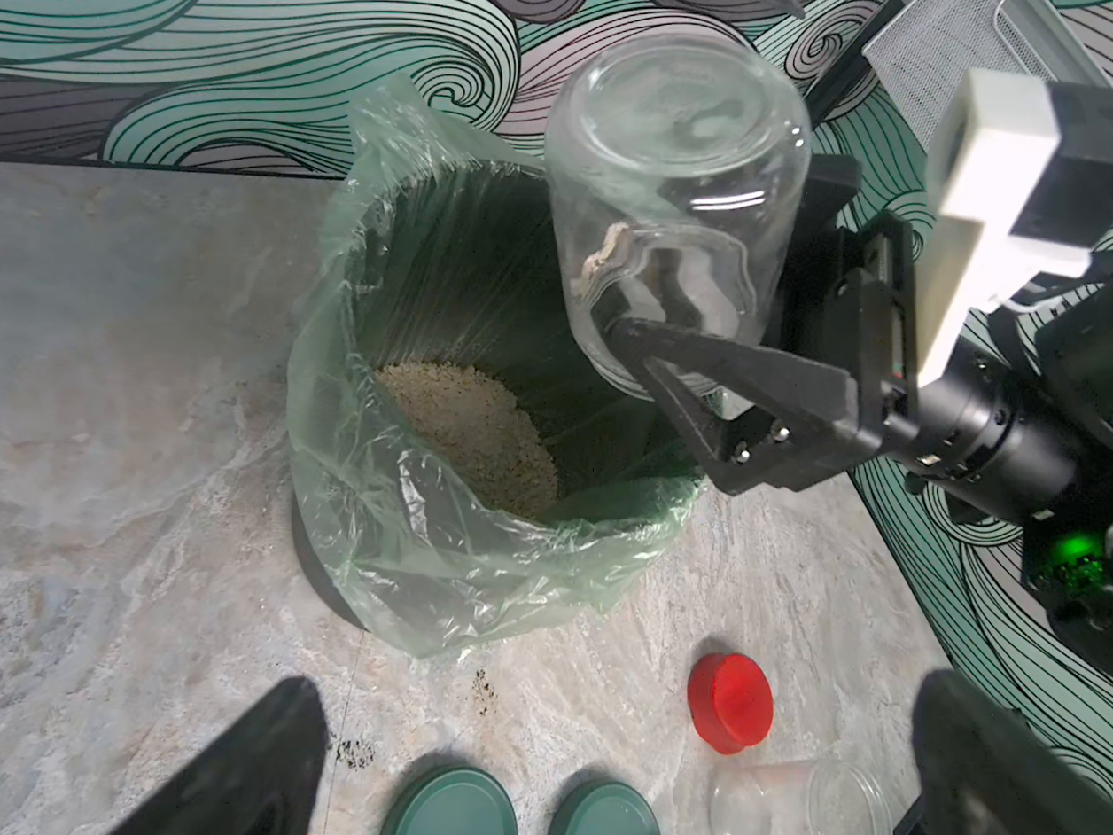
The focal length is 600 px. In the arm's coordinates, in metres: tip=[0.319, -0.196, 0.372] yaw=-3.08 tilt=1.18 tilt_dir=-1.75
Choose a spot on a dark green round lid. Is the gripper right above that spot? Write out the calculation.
Dark green round lid: pixel (448, 829)
Spot straight below the gripper: (311, 799)
Error right in the picture ≈ 0.082 m
Error up in the picture ≈ -0.013 m
Picture right, in the arm's axes = (cos(yaw), sin(yaw)) = (cos(-3.08), sin(-3.08)) = (-0.998, -0.062)
Picture up, in the arm's axes = (-sin(yaw), cos(yaw)) = (0.062, -0.998)
Move = error right × picture right + error up × picture up = 0.082 × (-0.998, -0.062) + (-0.013) × (0.062, -0.998) = (-0.083, 0.008) m
Target = tip + move = (0.319, -0.196) + (-0.083, 0.008) = (0.236, -0.188) m
Length of the move = √((-0.083)² + 0.008²) = 0.083 m
Lined up (within 0.02 m)? 0.083 ≥ 0.02, so no
